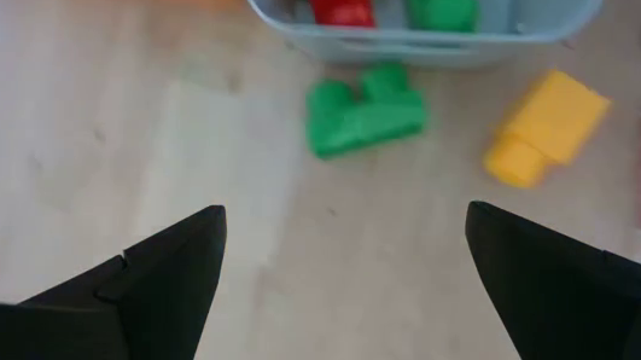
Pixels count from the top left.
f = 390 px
(1) State whether the green brick at 365,116 lies to the right or left of the yellow brick at 546,126 as seen in the image. Answer in JSON.
Solution: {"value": "left"}
(2) is the yellow brick at 546,126 more than 0.05 m across
Answer in JSON.
Solution: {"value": false}
